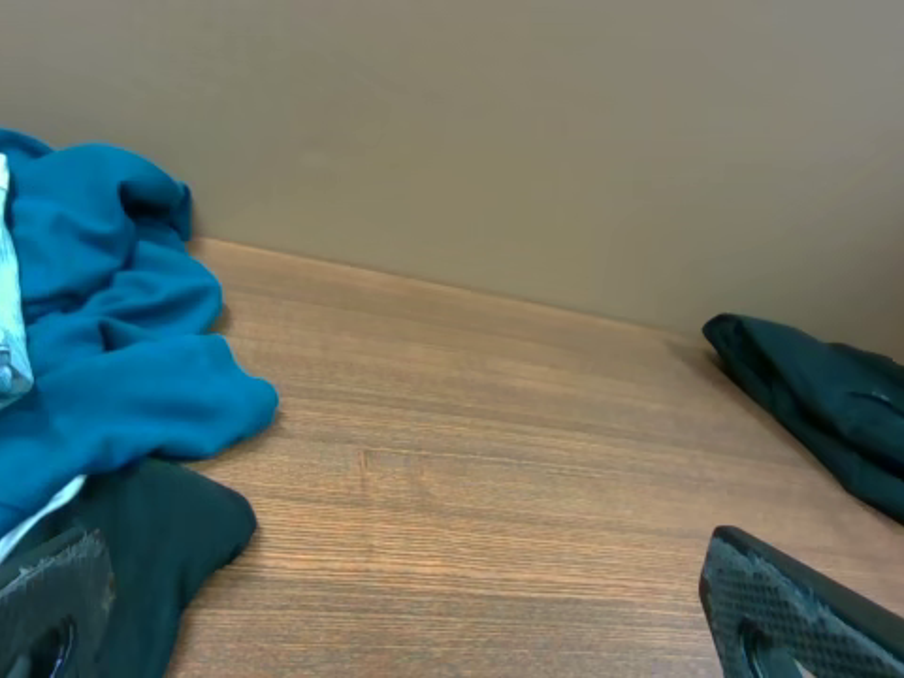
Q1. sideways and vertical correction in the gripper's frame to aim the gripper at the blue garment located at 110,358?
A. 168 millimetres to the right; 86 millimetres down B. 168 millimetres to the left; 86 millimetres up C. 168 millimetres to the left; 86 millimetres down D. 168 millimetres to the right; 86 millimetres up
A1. C. 168 millimetres to the left; 86 millimetres down

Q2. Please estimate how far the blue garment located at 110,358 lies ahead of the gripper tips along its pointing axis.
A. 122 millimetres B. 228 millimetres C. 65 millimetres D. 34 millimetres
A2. B. 228 millimetres

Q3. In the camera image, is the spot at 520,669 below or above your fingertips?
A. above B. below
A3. B. below

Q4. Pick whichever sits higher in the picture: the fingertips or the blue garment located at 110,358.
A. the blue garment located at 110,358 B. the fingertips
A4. A. the blue garment located at 110,358

